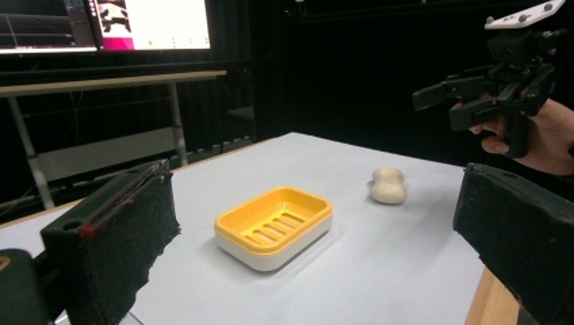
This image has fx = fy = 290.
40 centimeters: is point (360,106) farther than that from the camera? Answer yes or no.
Yes.
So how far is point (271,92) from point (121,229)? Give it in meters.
Just about 1.370 meters.
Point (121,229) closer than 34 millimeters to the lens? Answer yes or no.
No.
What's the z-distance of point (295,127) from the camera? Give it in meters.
I'd say 1.227 meters.
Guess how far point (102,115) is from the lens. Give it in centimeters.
The depth is 188.3 centimeters.
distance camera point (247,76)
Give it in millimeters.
Around 2514 millimeters.
